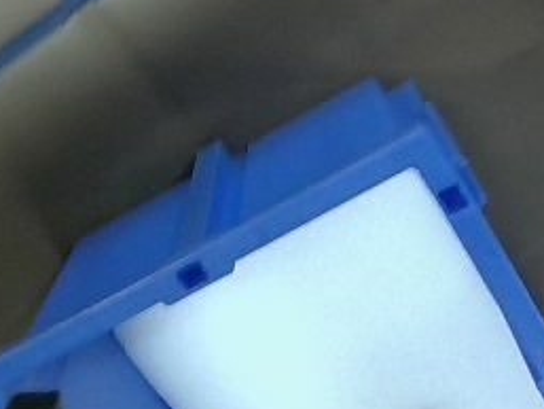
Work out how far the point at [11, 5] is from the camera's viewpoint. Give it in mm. 456 millimetres
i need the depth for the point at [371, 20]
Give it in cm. 45.4 centimetres
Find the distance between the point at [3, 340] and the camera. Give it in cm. 52.3 centimetres
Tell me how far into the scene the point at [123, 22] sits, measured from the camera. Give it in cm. 45.8 centimetres
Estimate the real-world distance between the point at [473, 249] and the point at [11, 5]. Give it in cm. 24.8 centimetres
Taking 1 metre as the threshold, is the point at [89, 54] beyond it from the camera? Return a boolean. False
